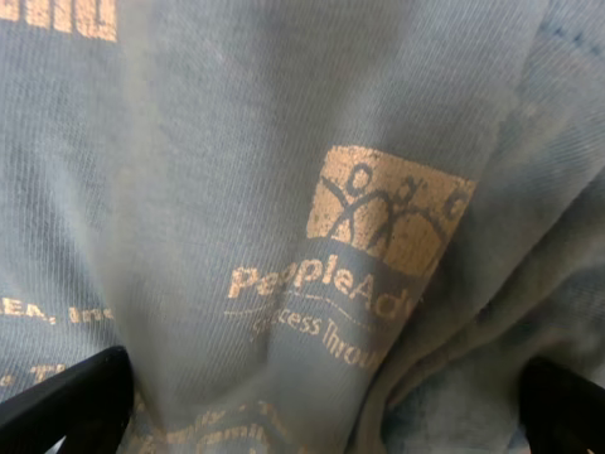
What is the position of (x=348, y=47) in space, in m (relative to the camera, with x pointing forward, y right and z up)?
(0.069, 0.008, 0.031)

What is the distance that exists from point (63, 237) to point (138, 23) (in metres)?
0.04

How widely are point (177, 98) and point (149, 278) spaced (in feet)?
0.12

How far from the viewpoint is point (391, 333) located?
81 millimetres

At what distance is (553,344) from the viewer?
0.08 metres

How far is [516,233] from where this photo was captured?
0.247 feet

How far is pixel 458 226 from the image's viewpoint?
0.254ft

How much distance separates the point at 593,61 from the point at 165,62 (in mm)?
72

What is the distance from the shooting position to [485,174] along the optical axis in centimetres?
7.3

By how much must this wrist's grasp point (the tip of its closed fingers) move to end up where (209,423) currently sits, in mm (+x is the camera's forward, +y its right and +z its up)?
(0, -27, -11)

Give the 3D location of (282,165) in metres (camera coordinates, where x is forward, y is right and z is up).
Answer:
(0.075, -0.003, 0.011)

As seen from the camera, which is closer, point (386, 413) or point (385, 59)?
point (385, 59)

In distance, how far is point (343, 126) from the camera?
2.85 inches

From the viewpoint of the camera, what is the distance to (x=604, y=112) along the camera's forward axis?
0.216 feet

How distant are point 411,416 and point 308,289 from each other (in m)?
0.04

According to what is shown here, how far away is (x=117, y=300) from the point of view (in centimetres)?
8.9

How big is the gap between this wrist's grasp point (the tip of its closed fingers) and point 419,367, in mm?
22

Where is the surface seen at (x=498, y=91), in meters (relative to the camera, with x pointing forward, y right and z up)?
(0.067, 0.033, 0.023)

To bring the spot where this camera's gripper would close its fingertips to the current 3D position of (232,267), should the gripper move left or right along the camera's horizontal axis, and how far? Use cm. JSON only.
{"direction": "left", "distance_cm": 1.9}

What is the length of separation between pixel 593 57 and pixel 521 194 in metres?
0.03

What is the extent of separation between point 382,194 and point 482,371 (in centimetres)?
4.7

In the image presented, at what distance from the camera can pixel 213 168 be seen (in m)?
0.07

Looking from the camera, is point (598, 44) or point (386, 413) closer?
point (598, 44)

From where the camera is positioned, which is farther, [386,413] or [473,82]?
[386,413]
